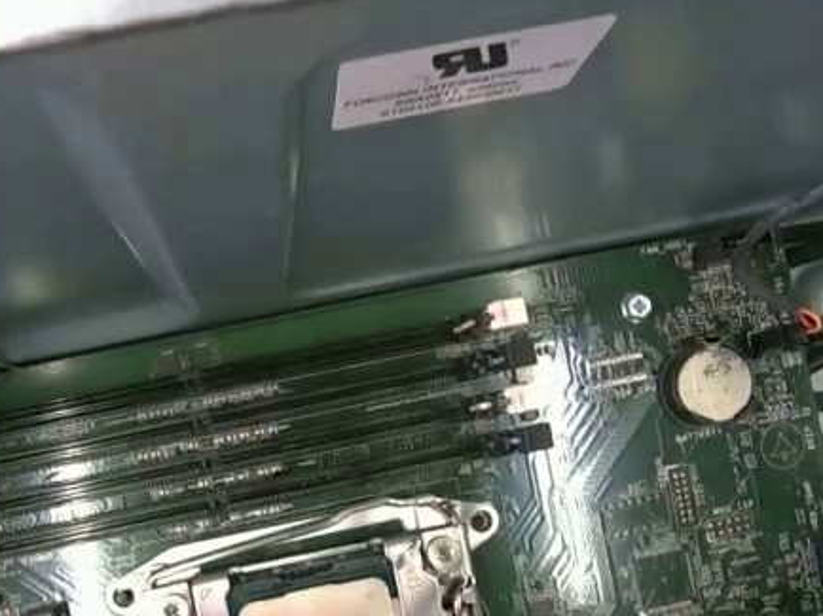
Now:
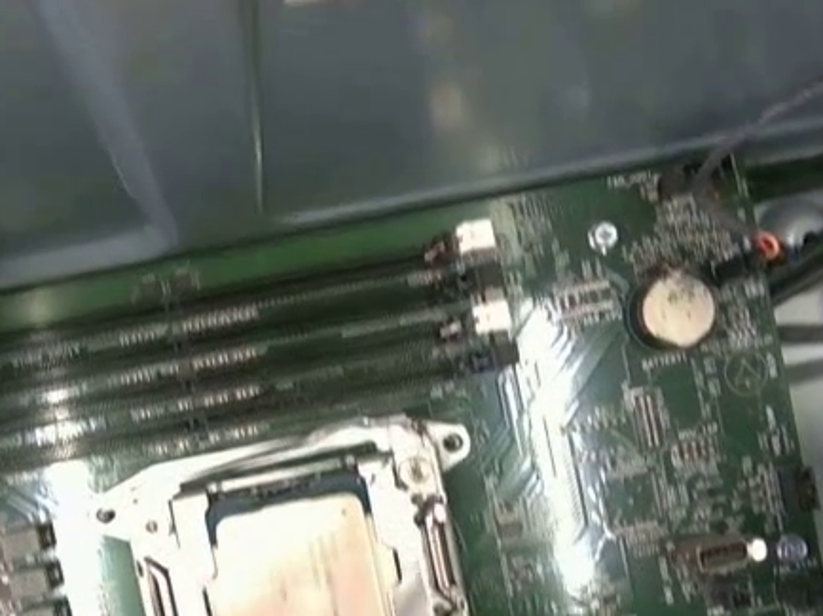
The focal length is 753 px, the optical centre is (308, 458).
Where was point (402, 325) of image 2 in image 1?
[429, 399]
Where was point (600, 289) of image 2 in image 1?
[632, 360]
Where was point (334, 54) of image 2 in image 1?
[378, 168]
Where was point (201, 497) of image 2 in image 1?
[222, 579]
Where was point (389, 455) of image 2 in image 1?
[416, 535]
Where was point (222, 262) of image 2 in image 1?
[243, 335]
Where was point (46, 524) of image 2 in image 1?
[62, 605]
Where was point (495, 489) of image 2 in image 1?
[525, 569]
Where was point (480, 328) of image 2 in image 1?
[512, 408]
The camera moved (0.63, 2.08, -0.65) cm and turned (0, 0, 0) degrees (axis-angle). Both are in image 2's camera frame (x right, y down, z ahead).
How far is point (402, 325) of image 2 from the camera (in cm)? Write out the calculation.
Same point in image 1: (429, 399)
Lens distortion: small
With the camera's turn undone = (429, 399) rotated by (0, 0, 0) degrees = (429, 399)
Parallax in y = 399 - 325 = 74 px
Pixels from centre = 399 - 458 = -59 px
Depth = (focal length × move down - pixels from centre × move ahead) / parallax = (753 × 2.08 - (-59) × (-0.65)) / 74 = (1566.24 - 38.35) / 74 = 1527.89 / 74 = 20.6 cm
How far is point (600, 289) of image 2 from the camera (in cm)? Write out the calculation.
Same point in image 1: (632, 360)
Lens distortion: small
With the camera's turn undone = (632, 360) rotated by (0, 0, 0) degrees = (632, 360)
Parallax in y = 360 - 289 = 71 px
Pixels from centre = 360 - 458 = -98 px
Depth = (focal length × move down - pixels from centre × move ahead) / parallax = (753 × 2.08 - (-98) × (-0.65)) / 71 = (1566.24 - 63.7) / 71 = 1502.54 / 71 = 21.2 cm
